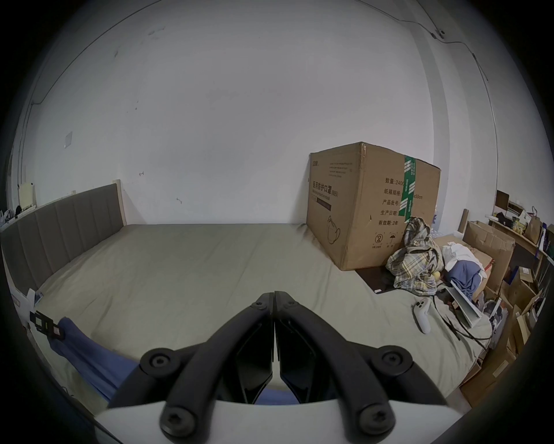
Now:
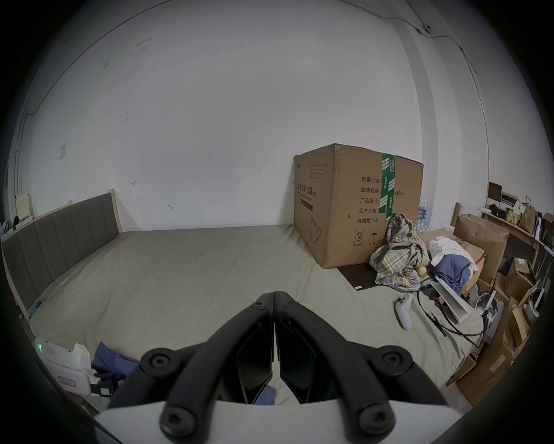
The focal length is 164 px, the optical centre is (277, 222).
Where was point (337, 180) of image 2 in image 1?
[362, 180]
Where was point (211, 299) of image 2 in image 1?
[226, 300]
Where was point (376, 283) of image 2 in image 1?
[395, 286]
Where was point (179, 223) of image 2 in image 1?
[187, 217]
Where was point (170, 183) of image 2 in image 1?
[180, 176]
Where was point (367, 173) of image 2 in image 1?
[391, 174]
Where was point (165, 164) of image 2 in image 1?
[175, 156]
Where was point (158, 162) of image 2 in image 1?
[168, 153]
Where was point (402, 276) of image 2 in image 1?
[420, 280]
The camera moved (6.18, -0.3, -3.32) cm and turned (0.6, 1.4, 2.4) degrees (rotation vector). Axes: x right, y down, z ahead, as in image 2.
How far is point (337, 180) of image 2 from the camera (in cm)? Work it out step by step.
Match in image 1: (362, 180)
Lens distortion: too large to triangulate
Estimated depth ≈ 55.4 cm
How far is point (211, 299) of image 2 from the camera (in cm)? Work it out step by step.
Match in image 1: (226, 300)
Lens distortion: too large to triangulate
Estimated depth ≈ 47.7 cm
